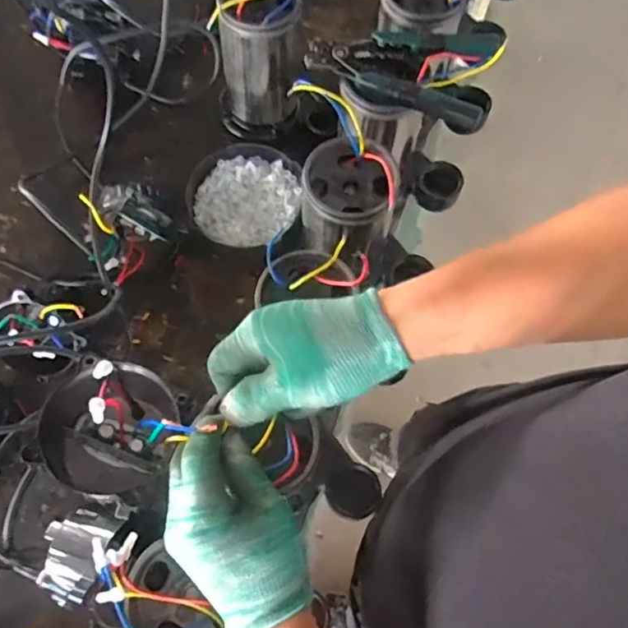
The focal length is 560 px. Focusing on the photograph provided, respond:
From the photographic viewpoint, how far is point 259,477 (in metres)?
0.37

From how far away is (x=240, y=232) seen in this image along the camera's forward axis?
67.3 centimetres

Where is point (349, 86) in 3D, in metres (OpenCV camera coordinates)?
(0.035, -0.229, 0.570)

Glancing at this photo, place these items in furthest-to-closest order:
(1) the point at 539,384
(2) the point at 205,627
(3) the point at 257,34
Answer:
(3) the point at 257,34 → (1) the point at 539,384 → (2) the point at 205,627

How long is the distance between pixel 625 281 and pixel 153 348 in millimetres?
494

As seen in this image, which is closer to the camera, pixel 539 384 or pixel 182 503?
pixel 182 503

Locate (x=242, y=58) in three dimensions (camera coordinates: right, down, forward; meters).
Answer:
(-0.081, -0.285, 0.626)

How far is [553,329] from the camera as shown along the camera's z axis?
1.196 ft

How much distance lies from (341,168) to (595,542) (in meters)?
0.41

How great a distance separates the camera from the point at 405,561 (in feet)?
1.26

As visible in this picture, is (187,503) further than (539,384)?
No

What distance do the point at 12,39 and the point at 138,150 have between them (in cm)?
25.8

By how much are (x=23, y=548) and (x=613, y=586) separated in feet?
1.64

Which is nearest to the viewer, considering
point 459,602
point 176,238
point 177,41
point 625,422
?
point 625,422

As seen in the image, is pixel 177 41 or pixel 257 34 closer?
pixel 257 34

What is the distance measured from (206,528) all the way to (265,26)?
0.50 m

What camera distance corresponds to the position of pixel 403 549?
1.283ft

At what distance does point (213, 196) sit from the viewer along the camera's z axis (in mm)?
699

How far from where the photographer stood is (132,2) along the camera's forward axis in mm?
813

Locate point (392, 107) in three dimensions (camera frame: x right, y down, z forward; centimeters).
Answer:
(7.6, -20.1, 55.4)

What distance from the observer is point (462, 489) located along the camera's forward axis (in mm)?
357

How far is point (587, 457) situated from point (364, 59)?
44.9 cm

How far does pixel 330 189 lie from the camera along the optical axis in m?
0.54
